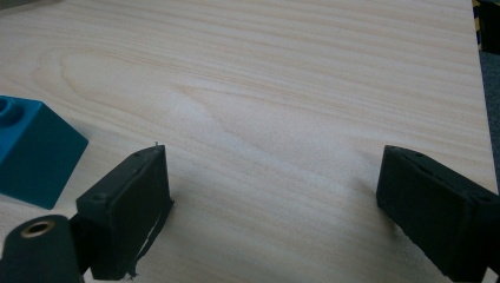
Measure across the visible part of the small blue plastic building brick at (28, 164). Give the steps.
Physical size ≈ 3.2 cm
Endpoints: (17, 198), (48, 108)
Apparent size = √((48 - 17)² + (198 - 108)²) = 95 px
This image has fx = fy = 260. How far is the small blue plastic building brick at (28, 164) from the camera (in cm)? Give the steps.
Distance from the camera = focal length × physical size / apparent size = 260 × 3.2 / 95 = 8.8 cm
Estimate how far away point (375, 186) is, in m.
0.103
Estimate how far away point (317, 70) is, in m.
0.133
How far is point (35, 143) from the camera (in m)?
0.088
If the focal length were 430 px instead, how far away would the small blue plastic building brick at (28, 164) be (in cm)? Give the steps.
Distance from the camera = focal length × physical size / apparent size = 430 × 3.2 / 95 = 14.5 cm
